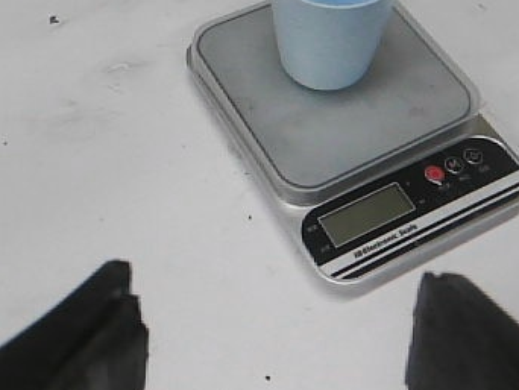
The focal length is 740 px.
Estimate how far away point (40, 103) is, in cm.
48.9
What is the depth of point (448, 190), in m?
0.43
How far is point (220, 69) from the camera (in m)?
0.46
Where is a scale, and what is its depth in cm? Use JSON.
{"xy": [386, 170], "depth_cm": 43.7}
